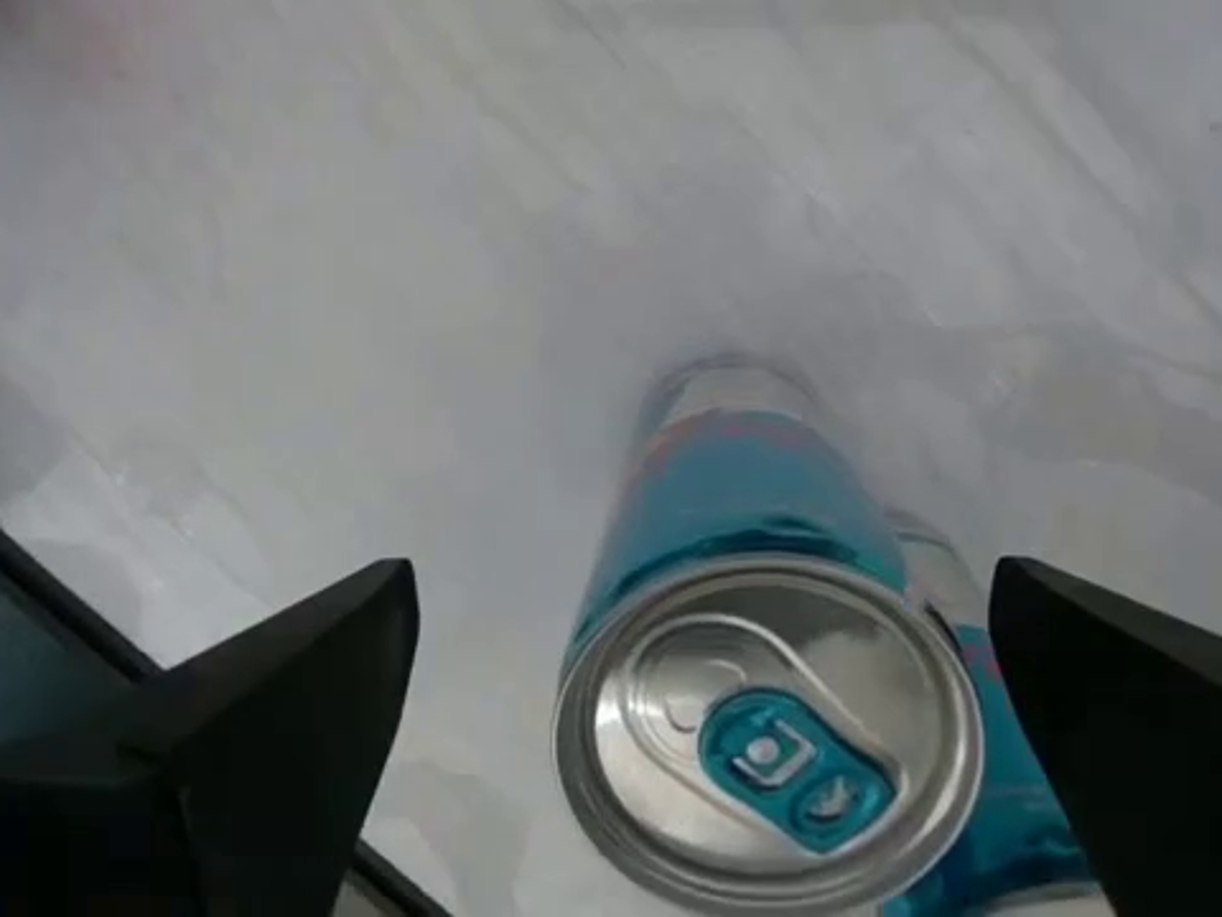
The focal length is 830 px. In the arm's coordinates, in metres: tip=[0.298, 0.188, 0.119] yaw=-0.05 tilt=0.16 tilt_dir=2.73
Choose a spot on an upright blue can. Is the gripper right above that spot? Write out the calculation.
Upright blue can: at (767, 742)
Spot straight below the gripper: (716, 597)
Gap right in the picture ≈ 0.008 m
Gap up in the picture ≈ -0.014 m
Picture right, in the arm's axes = (cos(yaw), sin(yaw)) = (cos(-0.05), sin(-0.05)) = (0.999, -0.050)
Picture up, in the arm's axes = (-sin(yaw), cos(yaw)) = (0.050, 0.999)
Move = gap right × picture right + gap up × picture up = 0.008 × (0.999, -0.050) + (-0.014) × (0.050, 0.999) = (0.007, -0.014) m
Goal = tip + move = (0.298, 0.188) + (0.007, -0.014) = (0.305, 0.174) m
Length of the move = √(0.007² + (-0.014)²) = 0.016 m
Lined up (within 0.02 m)? 0.016 < 0.02, so yes
